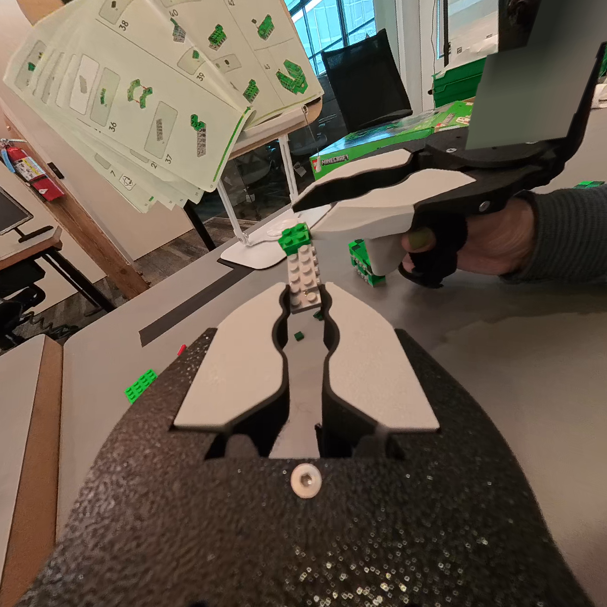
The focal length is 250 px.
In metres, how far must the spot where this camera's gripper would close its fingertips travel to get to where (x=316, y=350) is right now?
0.10

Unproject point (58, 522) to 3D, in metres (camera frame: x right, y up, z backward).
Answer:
(-0.176, -0.157, -0.183)

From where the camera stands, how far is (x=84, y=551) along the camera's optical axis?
0.143ft

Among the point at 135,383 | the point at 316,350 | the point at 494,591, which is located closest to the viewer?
the point at 494,591

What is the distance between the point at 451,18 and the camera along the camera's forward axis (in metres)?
3.14

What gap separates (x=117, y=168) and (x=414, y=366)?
1.243 feet

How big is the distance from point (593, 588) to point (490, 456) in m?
0.11

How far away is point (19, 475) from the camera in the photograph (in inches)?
7.37

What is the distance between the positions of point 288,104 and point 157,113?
206mm

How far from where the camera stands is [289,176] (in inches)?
19.21

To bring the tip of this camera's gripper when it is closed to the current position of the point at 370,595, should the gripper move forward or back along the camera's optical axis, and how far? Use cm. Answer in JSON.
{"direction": "back", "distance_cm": 10.7}

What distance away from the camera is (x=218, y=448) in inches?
2.44

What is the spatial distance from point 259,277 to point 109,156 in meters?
0.22

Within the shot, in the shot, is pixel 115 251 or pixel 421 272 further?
pixel 115 251

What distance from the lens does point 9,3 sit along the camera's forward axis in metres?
2.14

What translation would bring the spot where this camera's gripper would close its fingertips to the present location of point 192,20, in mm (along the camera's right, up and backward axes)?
(-141, 349, -179)

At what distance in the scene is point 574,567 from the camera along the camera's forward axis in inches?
4.00

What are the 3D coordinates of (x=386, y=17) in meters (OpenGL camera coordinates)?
(1.058, 3.663, -3.258)

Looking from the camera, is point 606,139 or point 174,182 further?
point 606,139

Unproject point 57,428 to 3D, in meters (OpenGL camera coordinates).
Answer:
(-0.247, -0.125, -0.256)

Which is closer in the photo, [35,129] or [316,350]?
[316,350]

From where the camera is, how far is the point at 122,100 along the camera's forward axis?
0.28m

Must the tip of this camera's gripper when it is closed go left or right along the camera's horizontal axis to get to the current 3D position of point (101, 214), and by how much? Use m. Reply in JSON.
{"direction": "left", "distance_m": 2.330}

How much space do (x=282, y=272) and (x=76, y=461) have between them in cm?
28.9

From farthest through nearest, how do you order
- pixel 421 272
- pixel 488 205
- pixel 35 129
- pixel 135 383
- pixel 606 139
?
pixel 35 129, pixel 606 139, pixel 135 383, pixel 421 272, pixel 488 205

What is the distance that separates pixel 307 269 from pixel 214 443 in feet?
0.29

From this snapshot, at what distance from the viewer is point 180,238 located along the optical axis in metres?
3.46
